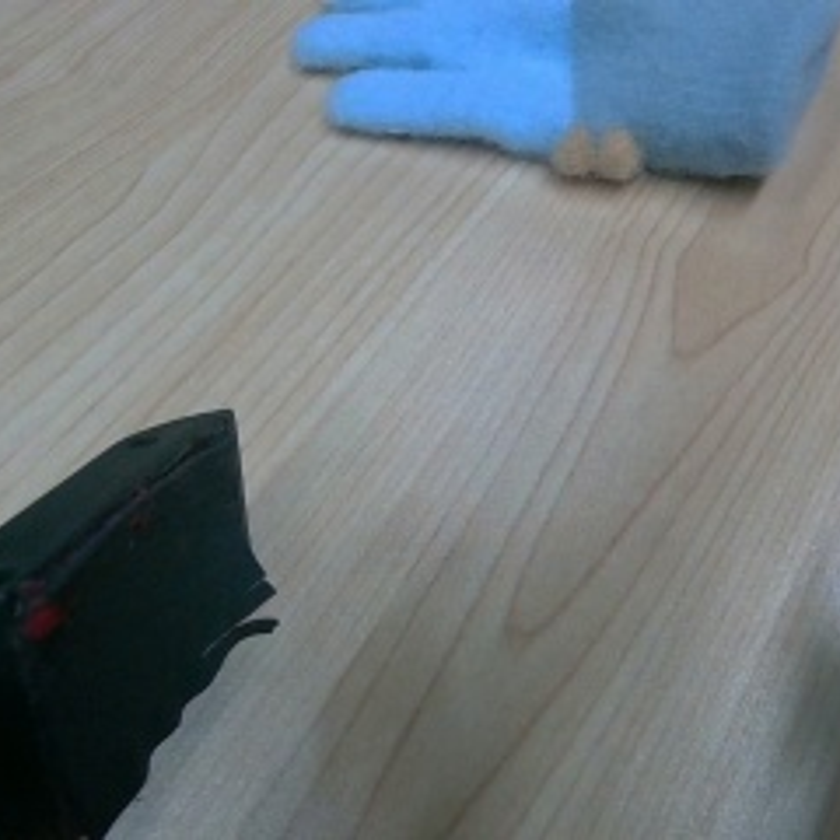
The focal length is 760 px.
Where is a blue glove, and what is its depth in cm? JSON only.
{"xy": [614, 89], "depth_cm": 16.0}
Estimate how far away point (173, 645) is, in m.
0.073
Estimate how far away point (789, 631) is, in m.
0.111
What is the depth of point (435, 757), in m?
0.104
